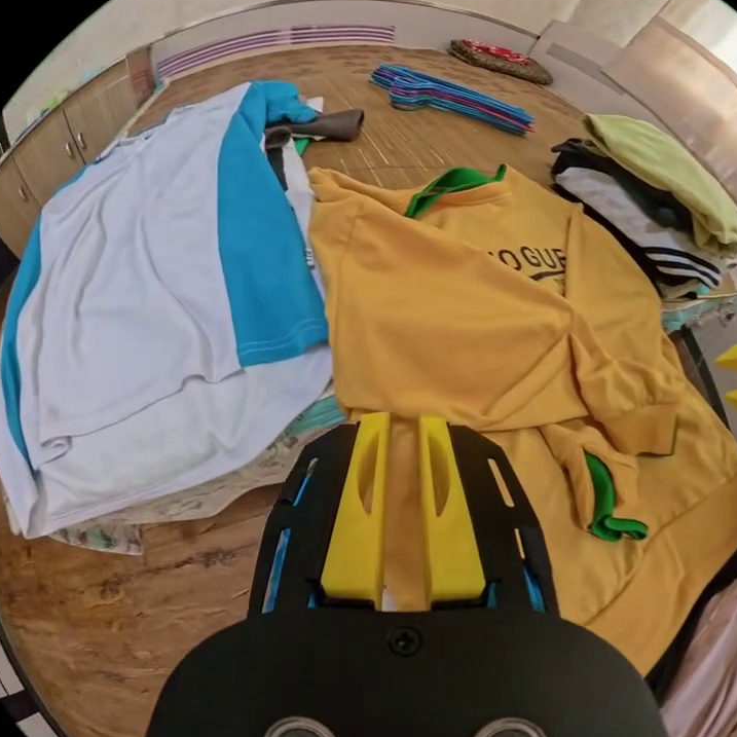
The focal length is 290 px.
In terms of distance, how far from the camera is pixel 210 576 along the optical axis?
0.593 m

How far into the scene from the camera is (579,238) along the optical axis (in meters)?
0.315

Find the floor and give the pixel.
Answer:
(104, 618)

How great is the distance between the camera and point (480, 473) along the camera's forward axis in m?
0.083

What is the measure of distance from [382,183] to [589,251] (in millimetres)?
288

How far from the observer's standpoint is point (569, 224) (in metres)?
0.330

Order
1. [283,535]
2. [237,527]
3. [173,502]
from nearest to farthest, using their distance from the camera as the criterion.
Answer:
[283,535] < [173,502] < [237,527]

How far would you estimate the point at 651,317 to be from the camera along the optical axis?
0.258 meters

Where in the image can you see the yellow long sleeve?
(494, 329)

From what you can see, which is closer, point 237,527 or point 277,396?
point 277,396

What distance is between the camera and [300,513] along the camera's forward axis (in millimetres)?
76

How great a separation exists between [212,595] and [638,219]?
1219 millimetres

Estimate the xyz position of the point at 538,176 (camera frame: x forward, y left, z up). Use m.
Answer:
(0.424, -0.292, 0.377)

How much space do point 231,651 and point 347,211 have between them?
27.1 cm

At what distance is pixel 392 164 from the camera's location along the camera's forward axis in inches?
14.56

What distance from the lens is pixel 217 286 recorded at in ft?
0.808

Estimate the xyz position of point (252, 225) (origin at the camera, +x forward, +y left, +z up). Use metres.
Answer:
(0.262, 0.116, 0.141)

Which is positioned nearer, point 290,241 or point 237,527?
point 290,241

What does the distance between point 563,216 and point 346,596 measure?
0.499 meters
